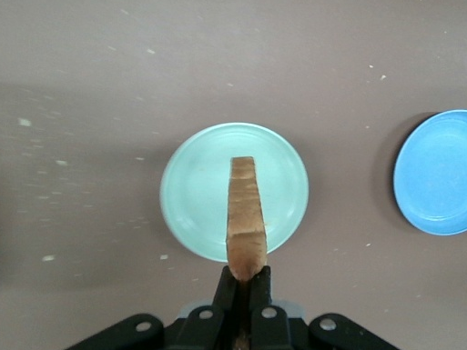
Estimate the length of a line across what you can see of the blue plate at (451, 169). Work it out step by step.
True size ≈ 19.7 cm
Edges: (451, 110), (451, 234)
Size in pixels = 234 - 110 = 124 px
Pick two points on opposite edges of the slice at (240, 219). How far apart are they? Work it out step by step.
True size ≈ 1.6 cm
Edges: (228, 219), (262, 219)
Size in pixels = 262 - 228 = 34 px
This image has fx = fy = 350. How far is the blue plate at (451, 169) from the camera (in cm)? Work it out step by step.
Distance = focal length * true size / size in pixels = 350 * 19.7 / 124 = 55.6 cm
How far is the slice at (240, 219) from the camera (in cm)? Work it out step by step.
Distance = focal length * true size / size in pixels = 350 * 1.6 / 34 = 16.5 cm
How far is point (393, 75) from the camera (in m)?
0.515
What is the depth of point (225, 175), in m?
0.491
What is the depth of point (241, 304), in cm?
14.1
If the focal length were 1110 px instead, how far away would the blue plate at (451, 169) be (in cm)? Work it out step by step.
Distance = focal length * true size / size in pixels = 1110 * 19.7 / 124 = 176.3 cm
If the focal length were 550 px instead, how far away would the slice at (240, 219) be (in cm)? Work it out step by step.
Distance = focal length * true size / size in pixels = 550 * 1.6 / 34 = 25.9 cm
